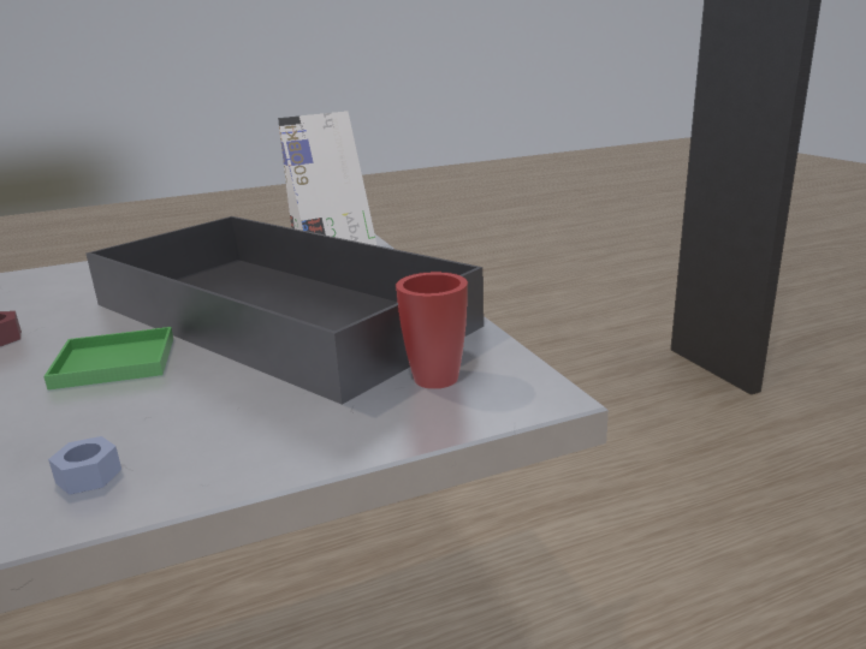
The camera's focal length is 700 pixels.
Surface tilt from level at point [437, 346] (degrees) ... 83°
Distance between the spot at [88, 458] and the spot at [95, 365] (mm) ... 156 mm
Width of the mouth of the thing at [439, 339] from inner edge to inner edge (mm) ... 41 mm
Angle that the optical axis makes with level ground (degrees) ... 23°
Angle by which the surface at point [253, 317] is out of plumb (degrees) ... 0°
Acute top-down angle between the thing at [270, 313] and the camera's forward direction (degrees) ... 49°
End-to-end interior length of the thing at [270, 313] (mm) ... 347 mm
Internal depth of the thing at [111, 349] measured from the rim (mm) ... 9 mm
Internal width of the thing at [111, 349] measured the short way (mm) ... 69 mm
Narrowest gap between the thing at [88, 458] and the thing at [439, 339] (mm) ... 198 mm
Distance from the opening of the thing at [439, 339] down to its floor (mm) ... 72 mm
